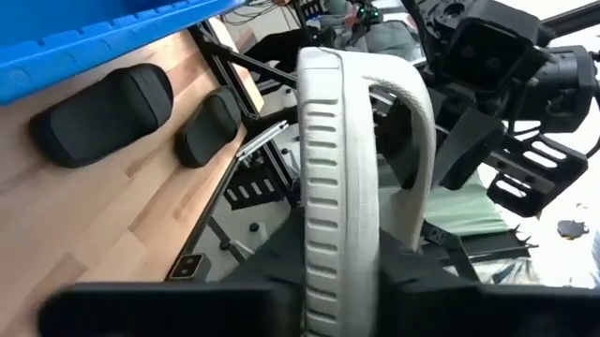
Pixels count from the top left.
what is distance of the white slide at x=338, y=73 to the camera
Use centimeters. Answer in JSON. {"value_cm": 8.6}
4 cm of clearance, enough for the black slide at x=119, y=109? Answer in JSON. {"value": false}
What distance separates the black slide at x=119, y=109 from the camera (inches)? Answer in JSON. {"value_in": 16.2}
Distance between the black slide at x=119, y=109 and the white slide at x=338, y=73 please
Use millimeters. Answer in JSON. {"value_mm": 420}
